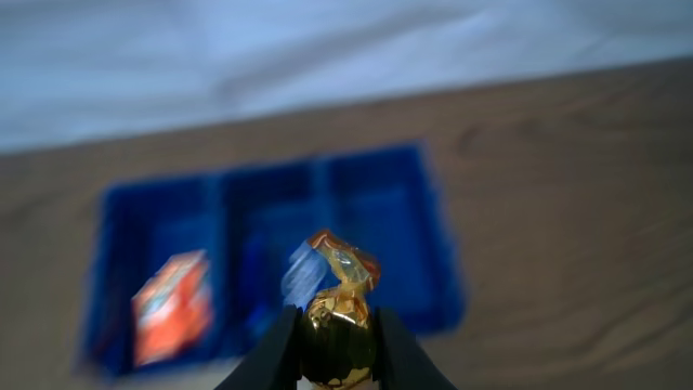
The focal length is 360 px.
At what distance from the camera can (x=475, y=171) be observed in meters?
0.41

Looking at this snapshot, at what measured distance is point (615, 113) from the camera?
449 mm

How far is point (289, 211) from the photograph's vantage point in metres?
0.39

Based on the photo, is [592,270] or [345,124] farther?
[345,124]

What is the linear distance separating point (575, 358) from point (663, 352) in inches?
3.20

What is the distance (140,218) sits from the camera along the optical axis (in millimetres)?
345

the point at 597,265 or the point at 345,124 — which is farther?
the point at 345,124

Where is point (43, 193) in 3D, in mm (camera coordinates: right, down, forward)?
(-362, -6, 423)

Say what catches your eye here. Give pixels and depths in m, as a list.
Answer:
- gold candy [338, 315]: 0.080 m
- orange packets [171, 307]: 0.322 m
- tray [390, 184]: 0.394 m

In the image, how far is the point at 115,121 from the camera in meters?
0.44

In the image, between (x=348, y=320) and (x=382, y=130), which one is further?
(x=382, y=130)

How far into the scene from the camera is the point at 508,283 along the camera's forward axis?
1.171ft

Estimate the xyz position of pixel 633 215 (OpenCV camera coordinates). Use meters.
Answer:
(0.319, 0.018, 0.387)

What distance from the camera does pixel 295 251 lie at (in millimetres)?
368

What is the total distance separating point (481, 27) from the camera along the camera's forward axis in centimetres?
39.1

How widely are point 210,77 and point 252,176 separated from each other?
141mm

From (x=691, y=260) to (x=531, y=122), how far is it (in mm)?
217

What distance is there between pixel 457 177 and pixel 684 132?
29.4 centimetres
